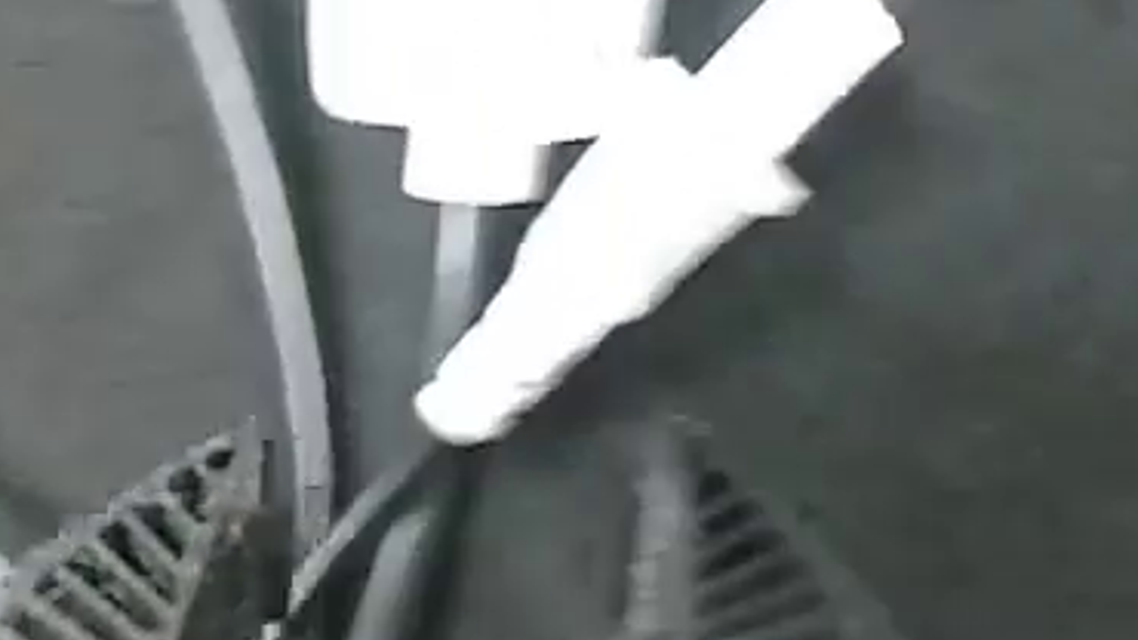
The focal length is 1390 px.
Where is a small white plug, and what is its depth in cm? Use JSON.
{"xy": [681, 170], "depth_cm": 12.4}
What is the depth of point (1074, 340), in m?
0.130
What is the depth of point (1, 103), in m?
0.162
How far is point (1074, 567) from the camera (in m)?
0.130
